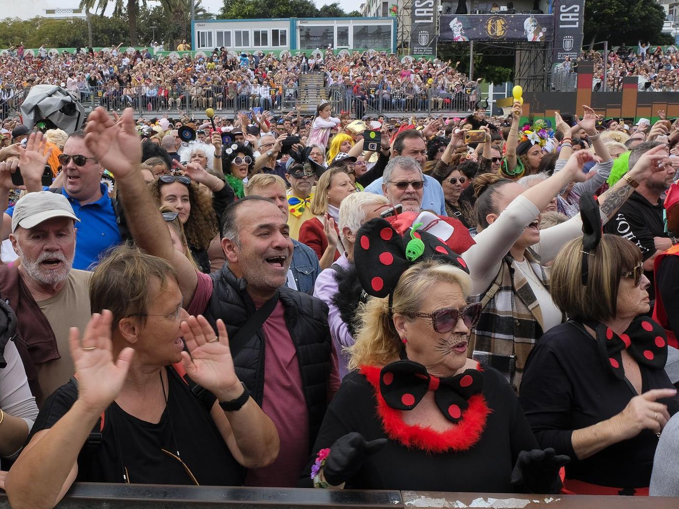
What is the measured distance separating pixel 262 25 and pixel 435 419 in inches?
1816

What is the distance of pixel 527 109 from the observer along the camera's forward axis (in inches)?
949

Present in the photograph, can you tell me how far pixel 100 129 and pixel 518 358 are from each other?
80.2 inches

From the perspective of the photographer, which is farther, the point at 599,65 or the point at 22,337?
the point at 599,65

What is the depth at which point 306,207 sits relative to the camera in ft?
20.0

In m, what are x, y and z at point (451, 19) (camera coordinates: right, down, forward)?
(6.92, -14.62, 44.76)

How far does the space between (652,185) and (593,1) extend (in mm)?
55705

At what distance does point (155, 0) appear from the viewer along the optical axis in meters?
36.6

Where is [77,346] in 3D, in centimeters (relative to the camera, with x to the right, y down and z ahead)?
(-70, 25, 187)

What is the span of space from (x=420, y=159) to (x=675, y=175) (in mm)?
2282

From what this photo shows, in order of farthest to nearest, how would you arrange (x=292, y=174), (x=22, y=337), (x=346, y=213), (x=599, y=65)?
(x=599, y=65) > (x=292, y=174) > (x=346, y=213) > (x=22, y=337)

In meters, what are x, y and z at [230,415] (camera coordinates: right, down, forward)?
(-0.34, 0.50, 2.21)

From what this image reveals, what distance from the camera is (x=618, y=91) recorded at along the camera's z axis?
23761mm

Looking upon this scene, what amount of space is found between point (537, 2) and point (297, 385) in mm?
51549

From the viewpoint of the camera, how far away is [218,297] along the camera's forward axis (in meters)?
2.88

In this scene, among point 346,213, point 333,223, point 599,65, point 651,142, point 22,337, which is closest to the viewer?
point 22,337

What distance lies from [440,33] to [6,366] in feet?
149

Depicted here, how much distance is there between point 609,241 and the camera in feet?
9.43

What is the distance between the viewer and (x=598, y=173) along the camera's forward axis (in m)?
5.92

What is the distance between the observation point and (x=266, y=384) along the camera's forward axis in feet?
8.92

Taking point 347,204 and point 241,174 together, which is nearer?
point 347,204

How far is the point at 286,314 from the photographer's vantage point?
2.89 m

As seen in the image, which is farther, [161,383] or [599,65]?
[599,65]
